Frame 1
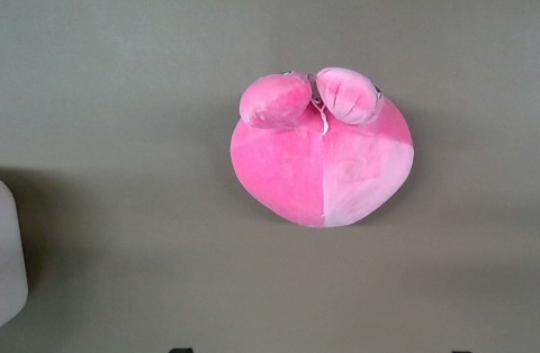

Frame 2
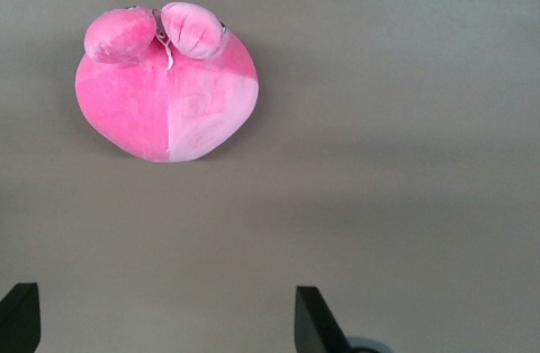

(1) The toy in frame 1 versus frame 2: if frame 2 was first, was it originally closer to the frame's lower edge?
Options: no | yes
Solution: no
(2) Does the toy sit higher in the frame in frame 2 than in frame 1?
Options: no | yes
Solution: yes
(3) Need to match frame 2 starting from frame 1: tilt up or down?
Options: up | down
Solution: down
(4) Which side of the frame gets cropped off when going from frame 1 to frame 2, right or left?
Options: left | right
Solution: left
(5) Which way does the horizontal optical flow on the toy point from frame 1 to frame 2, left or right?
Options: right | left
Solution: left
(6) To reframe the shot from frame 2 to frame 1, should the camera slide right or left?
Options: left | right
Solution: left
